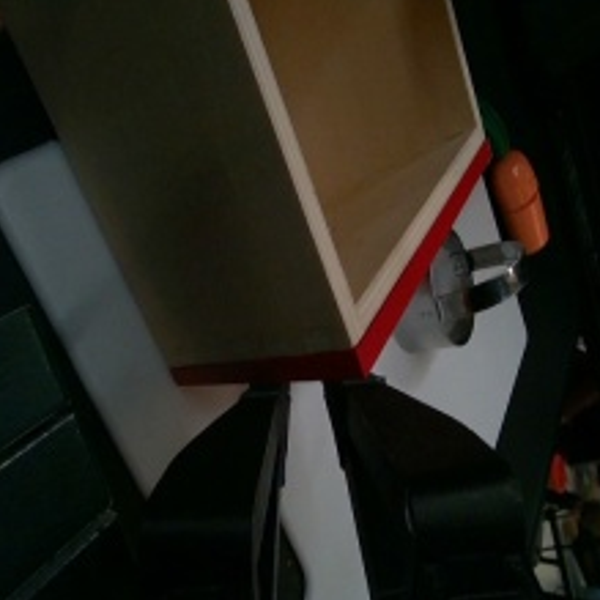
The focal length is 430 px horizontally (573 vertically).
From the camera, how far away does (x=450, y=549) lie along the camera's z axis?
0.230 ft

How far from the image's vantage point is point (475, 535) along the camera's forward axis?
70 millimetres

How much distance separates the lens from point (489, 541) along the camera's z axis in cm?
7.1

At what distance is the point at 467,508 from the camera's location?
0.233ft

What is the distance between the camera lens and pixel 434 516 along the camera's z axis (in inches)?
2.78

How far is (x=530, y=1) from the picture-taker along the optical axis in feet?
1.467
